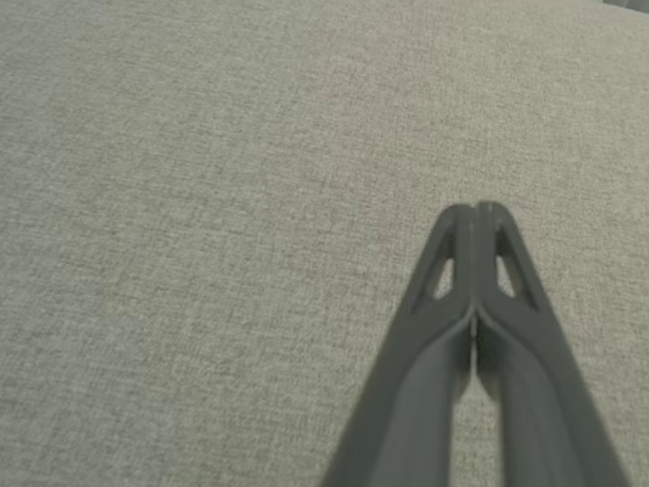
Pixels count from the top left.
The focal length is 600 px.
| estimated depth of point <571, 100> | 0.263 meters |
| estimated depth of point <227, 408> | 0.167 meters |
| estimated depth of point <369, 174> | 0.221 meters |
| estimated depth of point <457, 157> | 0.230 meters |
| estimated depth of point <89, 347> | 0.177 meters |
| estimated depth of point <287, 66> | 0.266 meters |
